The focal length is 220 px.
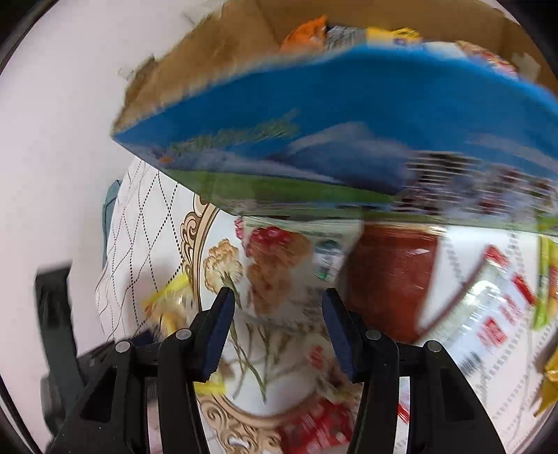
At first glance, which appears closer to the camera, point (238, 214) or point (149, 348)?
point (149, 348)

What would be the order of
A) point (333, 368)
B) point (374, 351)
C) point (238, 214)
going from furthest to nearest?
point (238, 214), point (333, 368), point (374, 351)

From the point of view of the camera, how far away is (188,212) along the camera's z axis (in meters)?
0.188

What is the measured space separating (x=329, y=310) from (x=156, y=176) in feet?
0.797

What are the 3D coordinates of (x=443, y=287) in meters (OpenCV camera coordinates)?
(0.105, 0.033, 0.103)

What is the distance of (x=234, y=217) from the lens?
170mm

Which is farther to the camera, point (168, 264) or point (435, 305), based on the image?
point (168, 264)

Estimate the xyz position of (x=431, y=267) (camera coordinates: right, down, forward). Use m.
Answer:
(0.098, 0.021, 0.110)

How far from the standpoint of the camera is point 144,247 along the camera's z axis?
219 mm

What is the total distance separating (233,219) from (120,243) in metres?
0.214

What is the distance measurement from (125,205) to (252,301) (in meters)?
0.260

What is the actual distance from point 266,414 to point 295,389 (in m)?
0.041

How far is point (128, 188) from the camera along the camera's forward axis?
0.283 meters

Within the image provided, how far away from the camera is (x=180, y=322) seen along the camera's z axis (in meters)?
0.175

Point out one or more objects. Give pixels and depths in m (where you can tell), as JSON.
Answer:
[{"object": "red packet", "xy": [394, 279], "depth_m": 0.121}, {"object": "pale counter", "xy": [52, 157]}, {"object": "white-and-red packet", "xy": [494, 314]}]

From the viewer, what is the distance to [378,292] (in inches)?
4.88

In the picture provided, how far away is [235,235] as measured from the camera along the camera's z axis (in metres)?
0.167

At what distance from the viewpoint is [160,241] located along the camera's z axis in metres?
0.203
